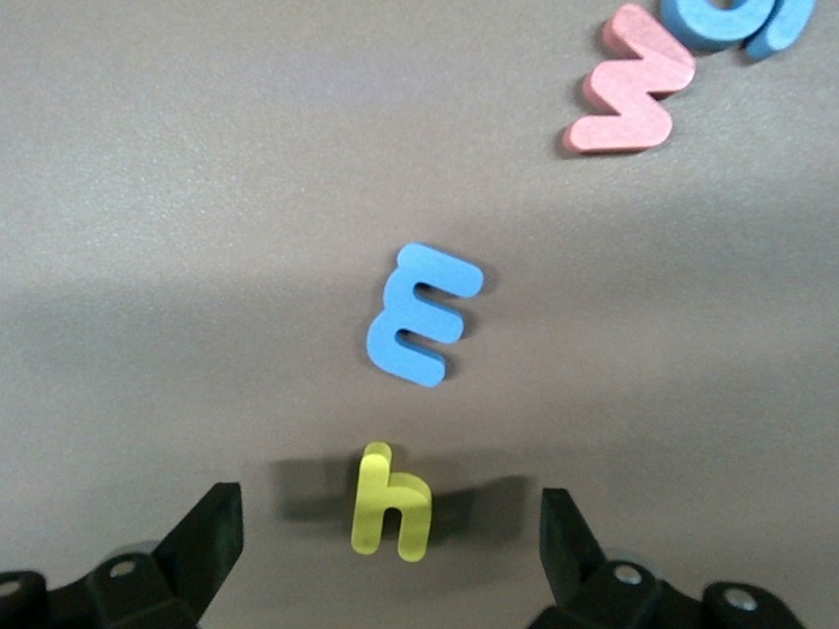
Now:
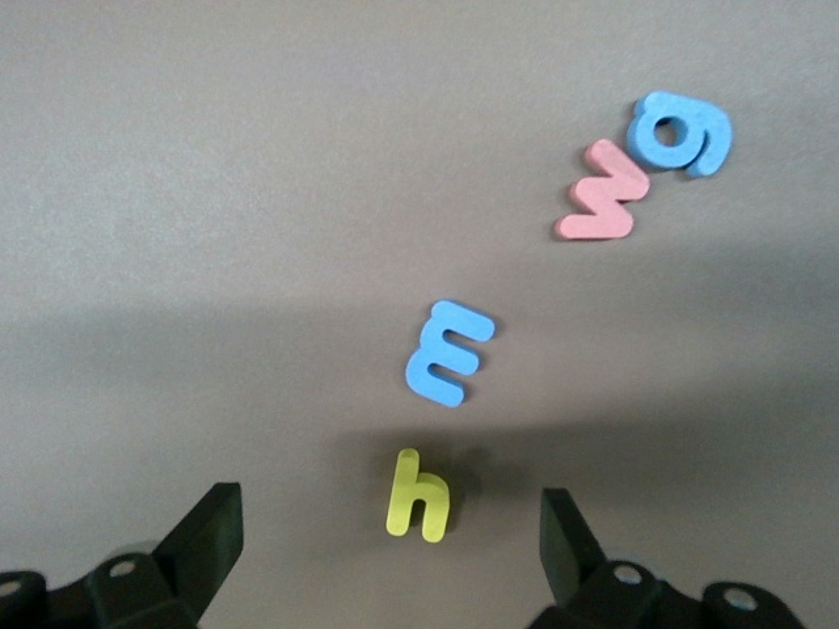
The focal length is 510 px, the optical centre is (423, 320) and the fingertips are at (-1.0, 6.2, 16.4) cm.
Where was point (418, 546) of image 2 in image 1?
[394, 567]
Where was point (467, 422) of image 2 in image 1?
[450, 407]
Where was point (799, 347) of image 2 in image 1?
out of view
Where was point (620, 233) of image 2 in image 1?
[654, 141]
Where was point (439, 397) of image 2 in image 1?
[413, 374]
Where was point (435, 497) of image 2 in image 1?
[413, 504]
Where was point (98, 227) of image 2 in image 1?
out of view
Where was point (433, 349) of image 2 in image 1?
[402, 309]
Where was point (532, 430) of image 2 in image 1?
[535, 415]
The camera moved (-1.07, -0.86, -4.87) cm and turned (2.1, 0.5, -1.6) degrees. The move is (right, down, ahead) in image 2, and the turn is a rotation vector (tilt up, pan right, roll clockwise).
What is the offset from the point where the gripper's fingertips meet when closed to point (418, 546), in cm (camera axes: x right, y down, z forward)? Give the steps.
In image 1: (394, 567)
Lens distortion: small
With the camera's turn undone = (394, 567) rotated by (-2.1, -0.5, 1.6) degrees = (382, 590)
Disparity in y = 590 − 546 = 44 px
Pixels from centre = 590 − 320 = 270 px
Depth = (focal length × move down − pixels from centre × move ahead) ÷ disparity = (510 × (-0.86) − 270 × (-4.87)) ÷ 44 = (-438.6 − (-1314.9)) ÷ 44 = 876.3 ÷ 44 = 19.9 cm
Right of the camera = (x − centre x) × depth ÷ focal length = (418 − 423) × 19.9 ÷ 510 = -0.2 cm
Down from the camera = (y − centre y) × depth ÷ focal length = (546 − 320) × 19.9 ÷ 510 = 8.8 cm
From the fingertips = (right, down, depth) − fingertips = (-0.2, 8.8, 19.9) − (-1.0, 6.2, 16.4) = (0.8, 2.6, 3.5) cm
Between the fingers? no
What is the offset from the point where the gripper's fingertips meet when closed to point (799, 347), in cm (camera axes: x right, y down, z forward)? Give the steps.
In image 1: out of view, so can't triangulate
Estimated depth ≈ 18.9 cm
Right of the camera ≈ 14.1 cm
Down from the camera ≈ 1.0 cm
From the fingertips = (right, down, depth) − fingertips = (14.1, 1.0, 18.9) − (-1.0, 6.2, 16.4) = (15.1, -5.2, 2.5) cm
Between the fingers? no
